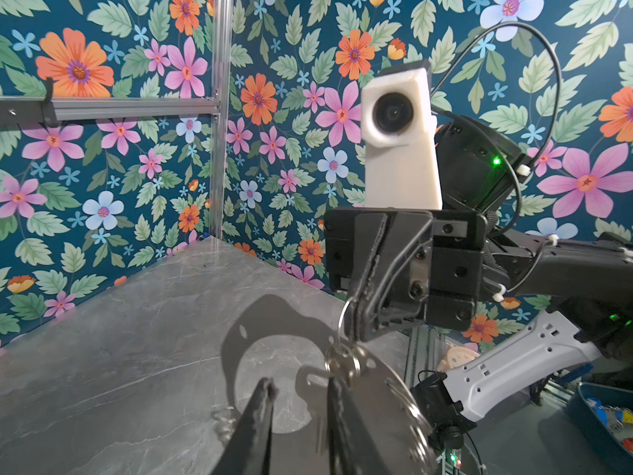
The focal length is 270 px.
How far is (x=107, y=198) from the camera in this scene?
0.579 m

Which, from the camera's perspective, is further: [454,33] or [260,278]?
[260,278]

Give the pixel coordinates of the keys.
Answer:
[345, 363]

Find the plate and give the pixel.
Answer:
(382, 403)

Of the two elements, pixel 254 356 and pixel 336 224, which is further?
pixel 254 356

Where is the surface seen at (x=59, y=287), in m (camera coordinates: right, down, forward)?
(-0.559, 0.101, 0.541)

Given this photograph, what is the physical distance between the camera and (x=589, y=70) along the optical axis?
1.570 feet

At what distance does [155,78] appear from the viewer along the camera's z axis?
58.2 centimetres

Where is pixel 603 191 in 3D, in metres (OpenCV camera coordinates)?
(0.536, -0.080, 0.529)

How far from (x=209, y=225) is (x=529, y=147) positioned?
0.902 meters

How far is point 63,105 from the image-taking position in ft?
1.391

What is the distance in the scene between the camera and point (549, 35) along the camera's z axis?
1.576 ft

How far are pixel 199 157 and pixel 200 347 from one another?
1.690ft

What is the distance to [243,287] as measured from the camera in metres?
0.740

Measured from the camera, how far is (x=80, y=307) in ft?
1.872

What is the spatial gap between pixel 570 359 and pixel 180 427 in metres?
0.596

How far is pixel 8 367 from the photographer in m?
0.438

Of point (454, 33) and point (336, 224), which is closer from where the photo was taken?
point (336, 224)

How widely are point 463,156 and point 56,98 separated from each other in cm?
62.0
